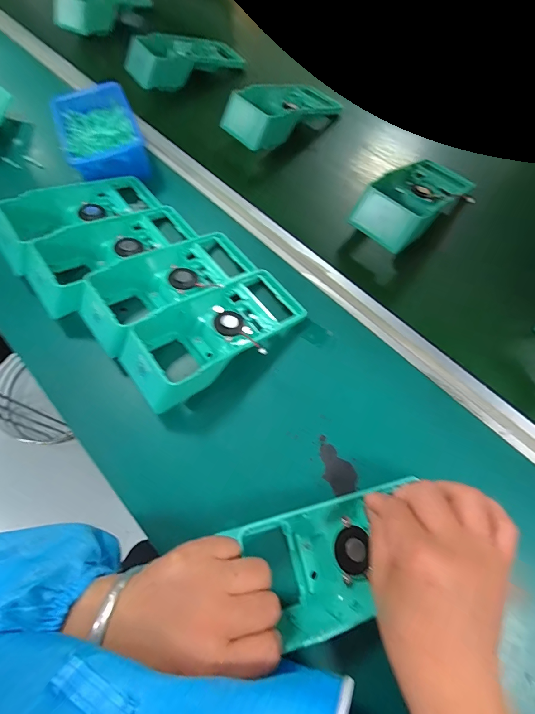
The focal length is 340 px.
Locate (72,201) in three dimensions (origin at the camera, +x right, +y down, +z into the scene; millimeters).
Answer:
(-255, -202, 437)

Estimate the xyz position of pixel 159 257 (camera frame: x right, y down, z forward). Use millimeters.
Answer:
(-124, -114, 385)

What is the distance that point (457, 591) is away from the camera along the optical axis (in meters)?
0.194

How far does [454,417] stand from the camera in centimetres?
33.2

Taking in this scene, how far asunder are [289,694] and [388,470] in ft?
0.611

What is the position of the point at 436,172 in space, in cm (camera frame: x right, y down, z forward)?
(23.2, -25.3, 46.1)

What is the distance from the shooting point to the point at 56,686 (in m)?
0.158

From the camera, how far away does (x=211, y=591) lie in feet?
0.685

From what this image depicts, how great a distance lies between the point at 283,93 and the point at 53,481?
4.321ft

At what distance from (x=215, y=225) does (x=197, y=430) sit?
0.859 feet

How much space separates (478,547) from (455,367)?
7.79 inches

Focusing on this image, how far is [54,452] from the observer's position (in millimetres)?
1128

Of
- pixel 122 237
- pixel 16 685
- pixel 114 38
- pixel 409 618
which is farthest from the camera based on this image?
pixel 114 38

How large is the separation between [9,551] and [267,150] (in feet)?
1.797

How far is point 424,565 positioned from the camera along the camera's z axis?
19.8 centimetres

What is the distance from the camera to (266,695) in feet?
0.569

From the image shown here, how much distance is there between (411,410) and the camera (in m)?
0.342

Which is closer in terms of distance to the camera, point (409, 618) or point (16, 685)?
point (16, 685)

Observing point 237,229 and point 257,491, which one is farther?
point 237,229

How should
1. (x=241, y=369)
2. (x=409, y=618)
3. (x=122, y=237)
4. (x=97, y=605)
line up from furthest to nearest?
(x=122, y=237) > (x=241, y=369) > (x=97, y=605) > (x=409, y=618)

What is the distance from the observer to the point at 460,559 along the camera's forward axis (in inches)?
7.94

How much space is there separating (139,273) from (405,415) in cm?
32.9
